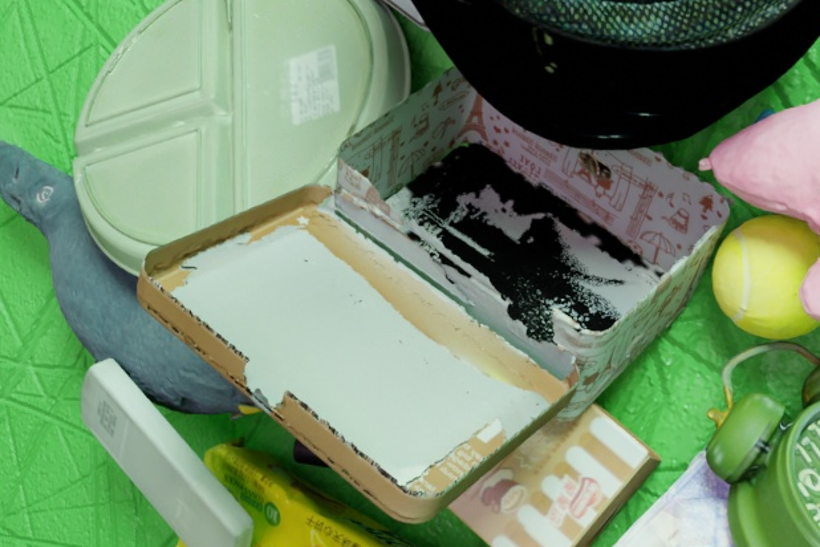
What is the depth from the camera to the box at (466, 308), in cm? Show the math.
Opposite edges: (341, 478), (661, 158)
Real span parallel to the image plane ≈ 22.6 cm
Apparent span = √((661 − 341)² + (478 − 158)²) = 453 px
Focal length ≈ 1220 px
Distance = focal length × real span ÷ apparent span = 1220 × 22.6 ÷ 453 = 60.9 cm
